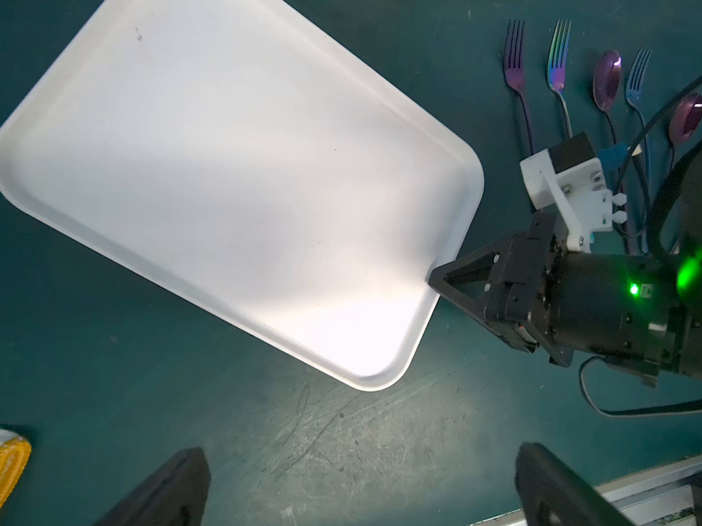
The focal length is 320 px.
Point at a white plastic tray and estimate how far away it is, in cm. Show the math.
Location: (204, 142)
Edge pixels: (177, 294), (322, 31)
Size in the image = √((322 - 177)² + (294 - 31)²) = 300 px
Actual size ≈ 22.4 cm
Depth = focal length · actual size / size in the image = 320 · 22.4 / 300 = 23.9 cm
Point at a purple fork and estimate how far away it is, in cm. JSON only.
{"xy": [513, 68], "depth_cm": 31.7}
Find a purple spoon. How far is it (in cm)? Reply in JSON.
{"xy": [605, 84], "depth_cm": 33.8}
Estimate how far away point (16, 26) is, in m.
0.21
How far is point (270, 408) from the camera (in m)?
0.24
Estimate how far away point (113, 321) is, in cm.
21.4
